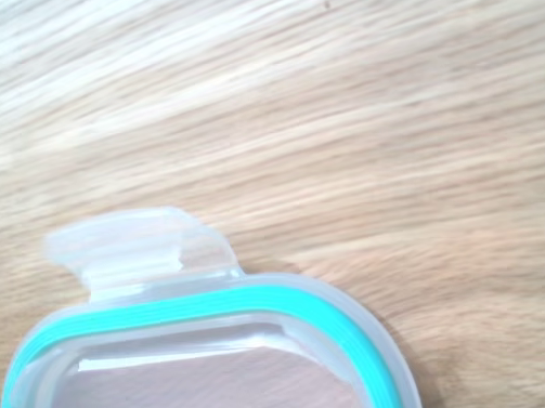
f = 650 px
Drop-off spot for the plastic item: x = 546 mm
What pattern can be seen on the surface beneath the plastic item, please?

Streaky wood grain

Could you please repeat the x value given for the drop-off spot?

546 mm

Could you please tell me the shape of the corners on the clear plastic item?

Its corners are rounded.

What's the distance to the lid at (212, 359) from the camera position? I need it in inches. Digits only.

6.9

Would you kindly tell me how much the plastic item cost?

I'm sorry, but I can't tell its price from the photo.

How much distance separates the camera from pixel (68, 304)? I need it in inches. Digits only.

7.9

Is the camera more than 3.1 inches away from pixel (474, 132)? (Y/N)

Y

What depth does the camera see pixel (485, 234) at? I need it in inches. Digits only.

5.7

